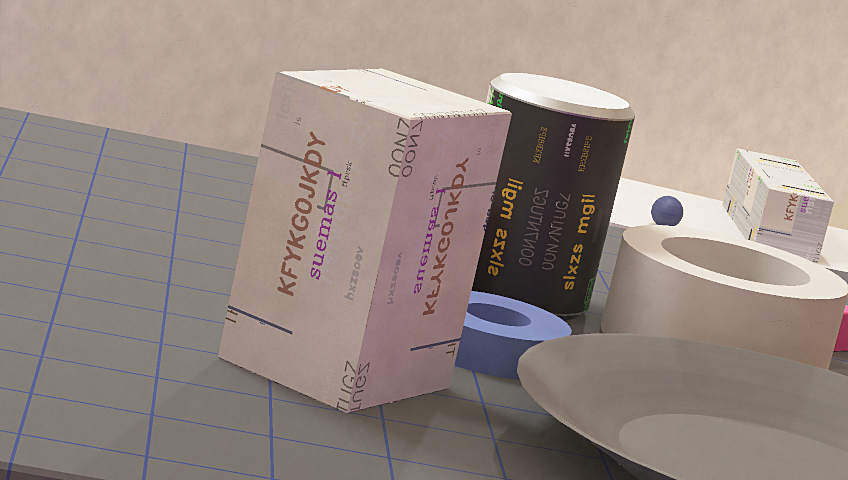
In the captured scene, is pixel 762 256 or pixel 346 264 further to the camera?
pixel 762 256

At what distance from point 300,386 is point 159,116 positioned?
4.221m

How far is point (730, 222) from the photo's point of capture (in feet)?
8.559

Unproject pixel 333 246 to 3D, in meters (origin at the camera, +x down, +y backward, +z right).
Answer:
(0.003, -0.942, -0.037)

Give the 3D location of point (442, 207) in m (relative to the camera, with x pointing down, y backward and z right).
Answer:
(-0.013, -0.957, 0.008)

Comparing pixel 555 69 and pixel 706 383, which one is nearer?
pixel 706 383

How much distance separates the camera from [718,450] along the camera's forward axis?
0.993m

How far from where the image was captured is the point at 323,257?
94.6cm

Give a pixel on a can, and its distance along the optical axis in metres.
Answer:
(552, 191), 1.134 metres

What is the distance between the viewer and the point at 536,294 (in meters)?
1.146

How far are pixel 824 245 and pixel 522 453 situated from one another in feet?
5.588

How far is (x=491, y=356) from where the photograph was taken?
1.041m

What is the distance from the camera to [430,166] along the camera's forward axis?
939 millimetres

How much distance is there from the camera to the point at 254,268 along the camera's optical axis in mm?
966

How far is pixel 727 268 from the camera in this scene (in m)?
1.195

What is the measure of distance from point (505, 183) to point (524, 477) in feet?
0.830

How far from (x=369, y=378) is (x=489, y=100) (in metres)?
0.243

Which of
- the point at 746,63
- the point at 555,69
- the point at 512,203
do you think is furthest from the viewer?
the point at 746,63
